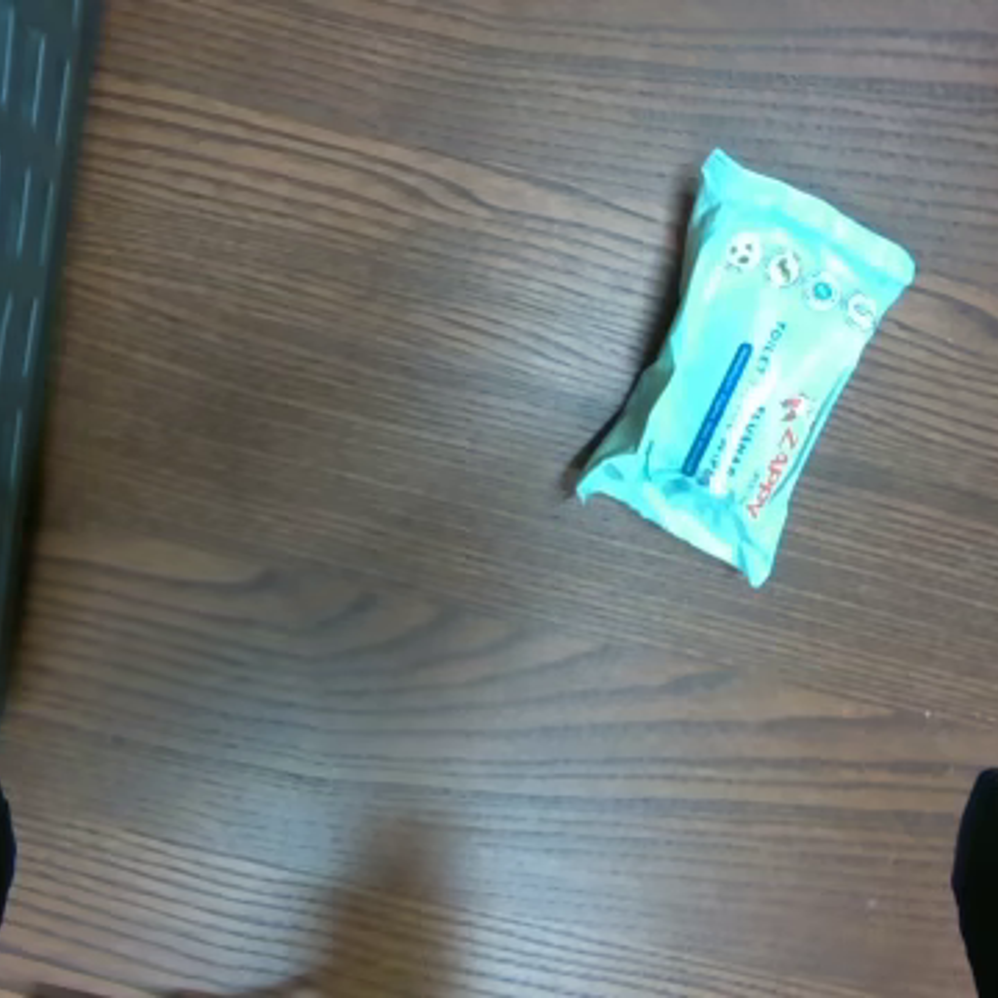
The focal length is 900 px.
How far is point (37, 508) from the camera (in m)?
0.343
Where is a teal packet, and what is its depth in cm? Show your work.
Location: (794, 278)
Endpoints: (660, 526), (818, 199)
Size in pixels = sqrt((818 - 660)^2 + (526 - 199)^2) = 363 px
Real size ≈ 12.4 cm
Distance = focal length * real size / size in pixels = 900 * 12.4 / 363 = 30.7 cm
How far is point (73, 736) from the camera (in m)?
0.358
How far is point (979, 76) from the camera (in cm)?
32.1
